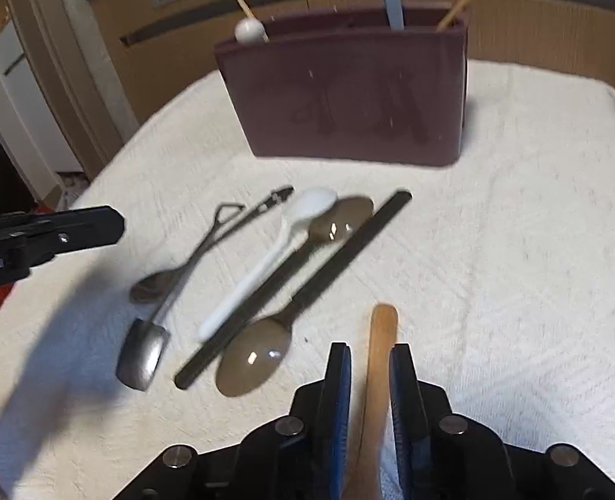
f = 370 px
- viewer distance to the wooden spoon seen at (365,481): 0.120 metres
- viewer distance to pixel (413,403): 0.084 metres
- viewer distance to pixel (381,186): 0.249 metres
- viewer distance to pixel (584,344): 0.136 metres
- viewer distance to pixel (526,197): 0.209 metres
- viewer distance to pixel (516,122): 0.270 metres
